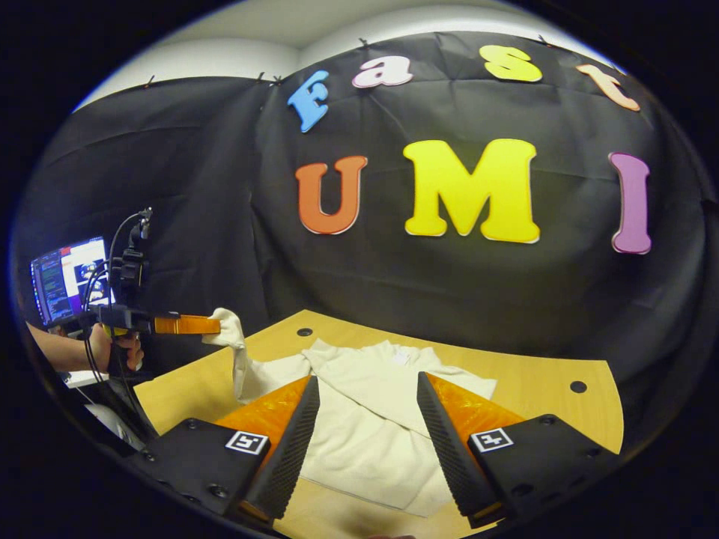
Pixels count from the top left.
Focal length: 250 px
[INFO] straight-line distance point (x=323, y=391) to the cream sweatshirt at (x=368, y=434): 163 millimetres
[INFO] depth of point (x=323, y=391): 469 millimetres
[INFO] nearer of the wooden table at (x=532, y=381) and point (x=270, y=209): the wooden table at (x=532, y=381)
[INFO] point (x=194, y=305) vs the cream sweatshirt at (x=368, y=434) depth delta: 574 millimetres
